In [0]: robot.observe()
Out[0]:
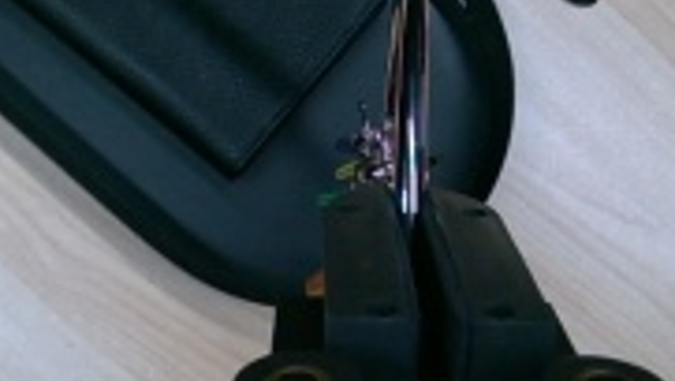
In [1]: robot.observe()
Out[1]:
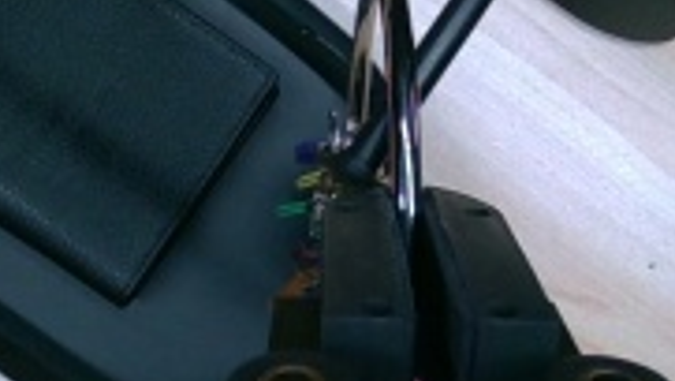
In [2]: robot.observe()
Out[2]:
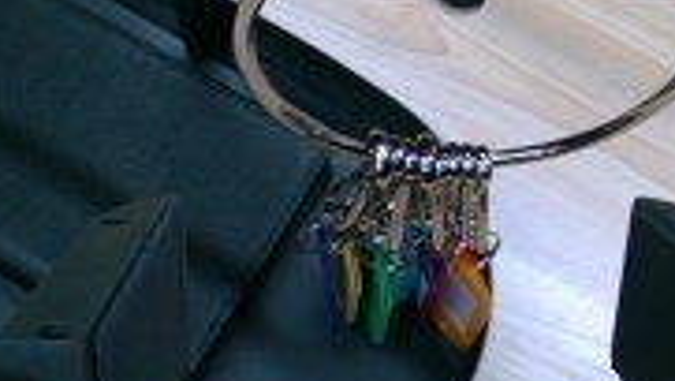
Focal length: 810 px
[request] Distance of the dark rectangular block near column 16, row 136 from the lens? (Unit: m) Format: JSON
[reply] {"estimate_m": 0.294}
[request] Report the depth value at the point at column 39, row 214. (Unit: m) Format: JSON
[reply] {"estimate_m": 0.284}
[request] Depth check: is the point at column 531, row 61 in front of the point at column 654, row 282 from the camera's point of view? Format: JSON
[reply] {"estimate": false}
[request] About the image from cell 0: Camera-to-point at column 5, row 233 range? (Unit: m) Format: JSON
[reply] {"estimate_m": 0.309}
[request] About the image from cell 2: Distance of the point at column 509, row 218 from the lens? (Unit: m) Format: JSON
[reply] {"estimate_m": 0.299}
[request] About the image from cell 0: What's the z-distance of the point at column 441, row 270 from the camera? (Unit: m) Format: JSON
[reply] {"estimate_m": 0.090}
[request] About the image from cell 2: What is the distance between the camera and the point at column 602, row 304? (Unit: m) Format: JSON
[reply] {"estimate_m": 0.288}
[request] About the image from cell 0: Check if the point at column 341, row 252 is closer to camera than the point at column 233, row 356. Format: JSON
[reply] {"estimate": true}
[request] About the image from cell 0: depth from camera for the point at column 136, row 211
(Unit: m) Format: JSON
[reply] {"estimate_m": 0.312}
